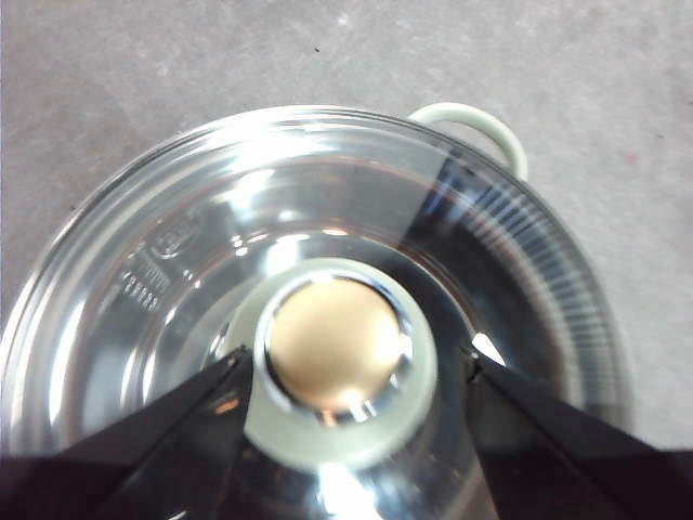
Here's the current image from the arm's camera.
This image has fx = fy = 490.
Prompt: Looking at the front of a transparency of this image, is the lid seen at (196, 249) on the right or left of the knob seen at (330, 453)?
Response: Left

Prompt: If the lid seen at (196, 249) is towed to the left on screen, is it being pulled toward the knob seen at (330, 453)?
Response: No

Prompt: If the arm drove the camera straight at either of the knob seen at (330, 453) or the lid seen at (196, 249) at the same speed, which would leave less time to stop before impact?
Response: The knob

